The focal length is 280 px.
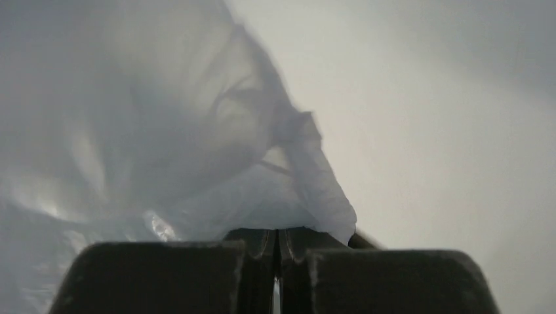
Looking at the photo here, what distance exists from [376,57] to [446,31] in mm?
63

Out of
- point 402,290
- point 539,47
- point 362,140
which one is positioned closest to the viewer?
point 402,290

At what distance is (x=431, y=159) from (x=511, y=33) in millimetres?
116

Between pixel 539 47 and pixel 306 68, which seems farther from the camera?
pixel 306 68

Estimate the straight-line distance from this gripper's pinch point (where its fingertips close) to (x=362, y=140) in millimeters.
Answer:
182

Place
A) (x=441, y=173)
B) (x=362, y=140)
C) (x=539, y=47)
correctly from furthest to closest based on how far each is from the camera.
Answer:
(x=362, y=140)
(x=441, y=173)
(x=539, y=47)

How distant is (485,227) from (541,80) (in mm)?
127

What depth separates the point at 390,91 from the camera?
0.914ft

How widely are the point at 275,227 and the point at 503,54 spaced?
0.810 feet

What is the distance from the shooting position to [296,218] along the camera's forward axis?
95mm

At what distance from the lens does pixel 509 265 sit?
9.44 inches

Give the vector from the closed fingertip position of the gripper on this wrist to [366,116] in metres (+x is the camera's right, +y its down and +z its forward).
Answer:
(0.092, -0.060, 0.147)

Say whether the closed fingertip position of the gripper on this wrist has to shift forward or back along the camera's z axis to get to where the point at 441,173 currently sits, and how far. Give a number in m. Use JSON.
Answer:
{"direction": "forward", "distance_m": 0.112}

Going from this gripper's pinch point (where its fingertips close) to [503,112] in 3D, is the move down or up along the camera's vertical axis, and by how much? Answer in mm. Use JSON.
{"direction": "up", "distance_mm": 53}

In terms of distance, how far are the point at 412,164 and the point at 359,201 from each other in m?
0.071

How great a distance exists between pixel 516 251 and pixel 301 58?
11.01 inches

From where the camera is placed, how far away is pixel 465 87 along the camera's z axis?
0.241m

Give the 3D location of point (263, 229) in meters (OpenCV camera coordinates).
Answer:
(-0.005, 0.022, 0.086)

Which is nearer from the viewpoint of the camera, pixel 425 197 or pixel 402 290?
pixel 402 290

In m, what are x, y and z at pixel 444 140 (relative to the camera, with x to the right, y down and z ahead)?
(0.150, -0.015, 0.256)

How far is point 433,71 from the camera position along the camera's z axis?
0.254 m

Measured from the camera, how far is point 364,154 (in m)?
0.304

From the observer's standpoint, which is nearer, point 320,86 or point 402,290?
point 402,290

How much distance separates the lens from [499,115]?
0.229 m

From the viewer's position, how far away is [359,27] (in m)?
0.288

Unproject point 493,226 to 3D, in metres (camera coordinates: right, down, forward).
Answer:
(0.185, 0.060, 0.243)

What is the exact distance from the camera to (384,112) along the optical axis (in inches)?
11.22
